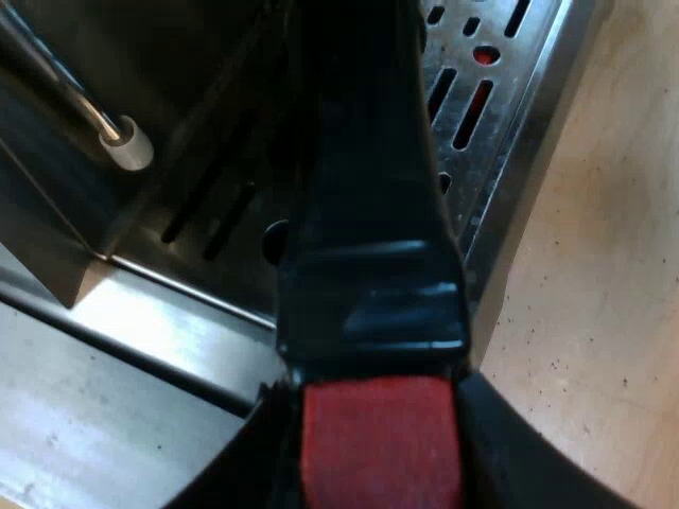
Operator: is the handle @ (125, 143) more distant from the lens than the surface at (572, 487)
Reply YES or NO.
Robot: YES.
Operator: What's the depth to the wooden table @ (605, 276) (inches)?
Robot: 10.9in.
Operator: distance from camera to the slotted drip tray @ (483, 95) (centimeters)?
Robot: 25.2cm.
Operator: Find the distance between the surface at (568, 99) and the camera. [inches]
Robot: 10.6in.
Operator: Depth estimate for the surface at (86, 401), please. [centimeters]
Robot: 19.9cm.
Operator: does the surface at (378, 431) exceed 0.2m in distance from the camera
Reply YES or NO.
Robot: NO.
